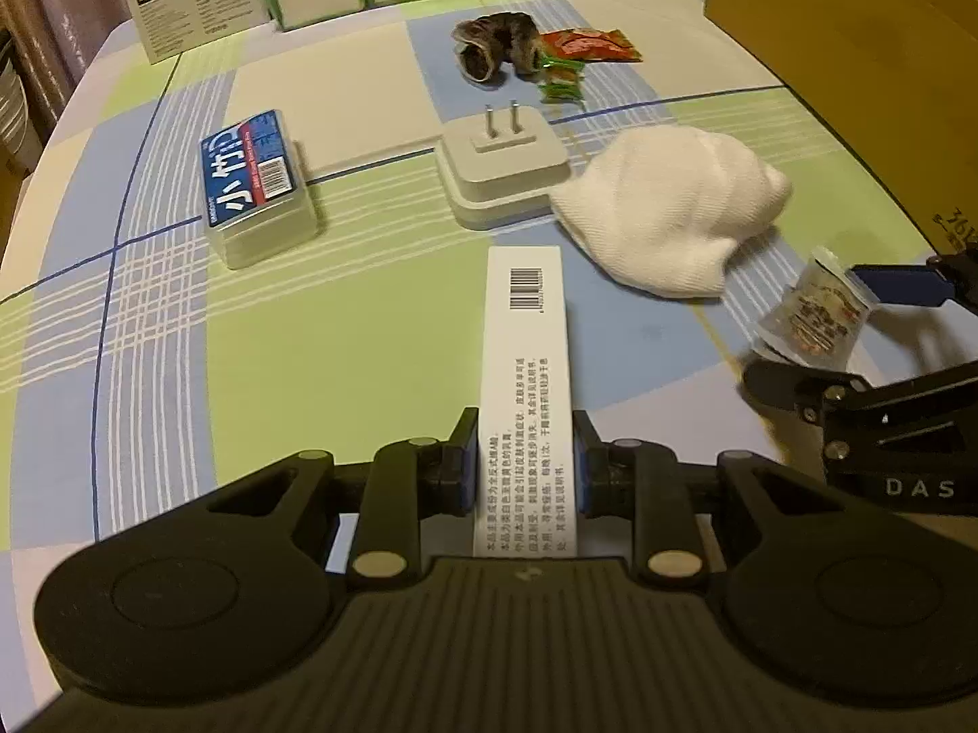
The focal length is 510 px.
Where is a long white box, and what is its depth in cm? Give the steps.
Location: (525, 383)
Edges: (480, 401), (571, 402)
Span in the image = sqrt((571 - 480)^2 + (402 - 401)^2) = 91 px
True span ≈ 2.5 cm
Depth = focal length * true span / span in the image = 510 * 2.5 / 91 = 14.0 cm
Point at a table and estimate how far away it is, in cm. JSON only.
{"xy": [305, 356], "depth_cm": 20.1}
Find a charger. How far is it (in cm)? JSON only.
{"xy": [505, 160], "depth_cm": 23.6}
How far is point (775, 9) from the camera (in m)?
0.316
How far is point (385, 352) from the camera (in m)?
0.204
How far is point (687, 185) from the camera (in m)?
0.205
